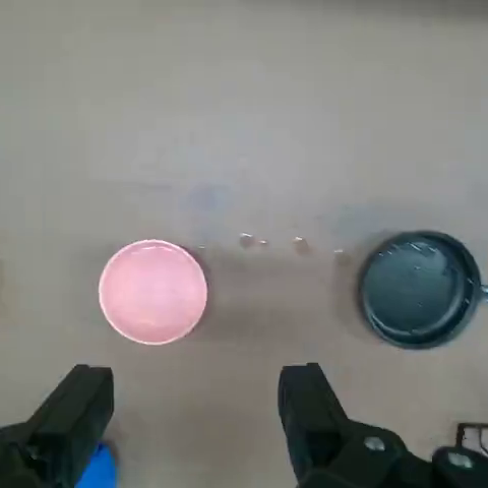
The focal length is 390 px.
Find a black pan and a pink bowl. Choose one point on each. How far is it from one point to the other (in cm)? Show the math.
Black pan: at (418, 289), depth ~ 55.1 cm
Pink bowl: at (154, 291), depth ~ 53.2 cm
Gap in the image plane ~ 36.8 cm
Depth gap = 55.1 - 53.2 = 1.9 cm
Total distance = sqrt(gap in the image plane**2 + depth gap**2) = sqrt(36.8**2 + 1.9**2) = 36.8 cm
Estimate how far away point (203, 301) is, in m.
0.517
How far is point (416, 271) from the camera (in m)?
0.549
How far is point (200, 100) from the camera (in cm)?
52.1
